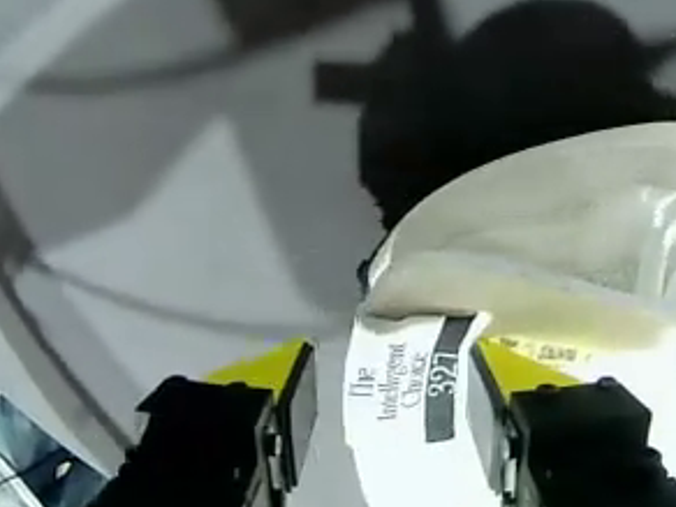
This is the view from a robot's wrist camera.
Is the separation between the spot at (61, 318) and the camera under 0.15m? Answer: Nope
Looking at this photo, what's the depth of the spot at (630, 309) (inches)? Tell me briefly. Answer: The spot at (630, 309) is at a depth of 4.2in.
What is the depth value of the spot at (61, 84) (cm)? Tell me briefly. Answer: The camera sees the spot at (61, 84) at a depth of 24.3cm.
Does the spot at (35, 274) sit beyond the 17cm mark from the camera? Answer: Yep
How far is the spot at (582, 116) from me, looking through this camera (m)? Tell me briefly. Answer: The spot at (582, 116) appears at a camera distance of 0.149m.
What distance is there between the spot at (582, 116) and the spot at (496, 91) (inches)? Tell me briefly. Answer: As the crow flies, the spot at (582, 116) to the spot at (496, 91) is 1.3in.
